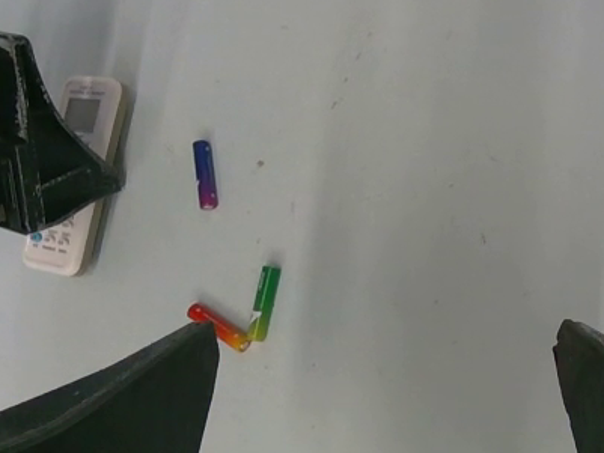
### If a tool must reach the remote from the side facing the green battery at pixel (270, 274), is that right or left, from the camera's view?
Right.

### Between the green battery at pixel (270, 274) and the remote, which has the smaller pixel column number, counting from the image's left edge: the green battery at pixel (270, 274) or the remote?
The remote.

